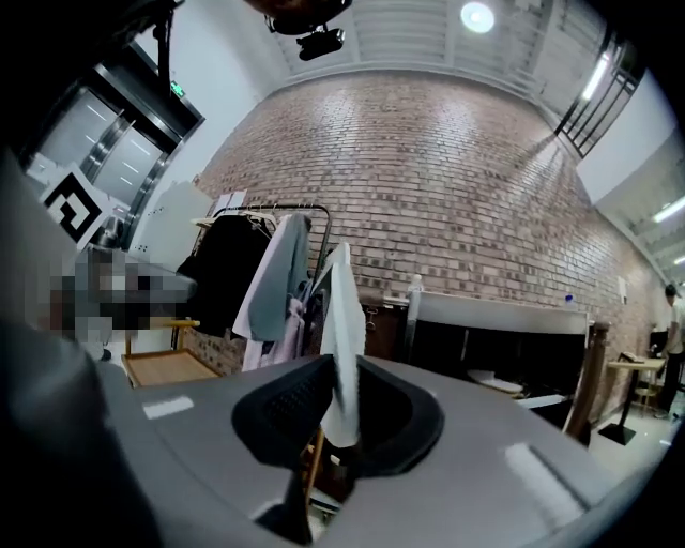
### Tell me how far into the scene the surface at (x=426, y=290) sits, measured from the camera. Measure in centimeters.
84.7 centimeters from the camera.

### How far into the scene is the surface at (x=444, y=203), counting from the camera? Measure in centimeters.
Its depth is about 96.4 centimeters.

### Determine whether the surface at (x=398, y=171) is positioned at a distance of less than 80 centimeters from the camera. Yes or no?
No

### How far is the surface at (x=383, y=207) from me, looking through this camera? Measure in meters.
The depth is 1.039 meters.

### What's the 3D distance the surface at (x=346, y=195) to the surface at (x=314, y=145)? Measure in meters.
Just about 0.837 meters.

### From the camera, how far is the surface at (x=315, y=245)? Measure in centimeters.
That's 106.5 centimeters.

